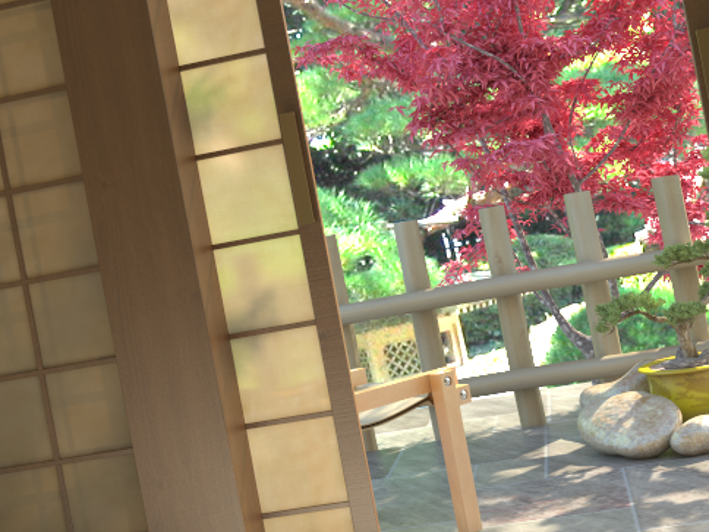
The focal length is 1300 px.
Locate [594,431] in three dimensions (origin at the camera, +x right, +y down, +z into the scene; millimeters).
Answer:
(931, 643, 5126)

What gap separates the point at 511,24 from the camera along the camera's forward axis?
6.31 m

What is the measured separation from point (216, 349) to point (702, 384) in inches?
97.5

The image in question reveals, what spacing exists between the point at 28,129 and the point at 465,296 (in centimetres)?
285

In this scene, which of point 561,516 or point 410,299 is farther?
point 410,299

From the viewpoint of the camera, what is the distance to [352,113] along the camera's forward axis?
953 centimetres

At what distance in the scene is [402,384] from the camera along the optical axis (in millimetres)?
4242

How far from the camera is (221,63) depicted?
11.6ft

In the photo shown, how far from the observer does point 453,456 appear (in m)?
4.28

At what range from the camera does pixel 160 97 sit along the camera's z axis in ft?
11.0

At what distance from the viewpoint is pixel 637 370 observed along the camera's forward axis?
5395 millimetres

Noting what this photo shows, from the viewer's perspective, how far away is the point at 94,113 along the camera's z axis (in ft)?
11.1

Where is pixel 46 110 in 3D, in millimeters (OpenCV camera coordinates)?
(-838, -422, 3491)

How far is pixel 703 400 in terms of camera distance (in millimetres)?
5171

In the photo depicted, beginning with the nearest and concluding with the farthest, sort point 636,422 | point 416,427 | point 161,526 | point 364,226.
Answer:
1. point 161,526
2. point 636,422
3. point 416,427
4. point 364,226

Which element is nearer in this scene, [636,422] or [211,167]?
[211,167]

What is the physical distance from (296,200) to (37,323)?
31.1 inches

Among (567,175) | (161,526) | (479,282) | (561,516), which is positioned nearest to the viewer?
(161,526)

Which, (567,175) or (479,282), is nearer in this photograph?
(479,282)

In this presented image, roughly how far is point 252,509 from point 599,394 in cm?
249

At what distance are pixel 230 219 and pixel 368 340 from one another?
608cm

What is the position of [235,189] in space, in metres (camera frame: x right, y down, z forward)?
(-0.33, -0.21, 3.54)

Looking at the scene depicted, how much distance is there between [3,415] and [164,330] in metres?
0.56
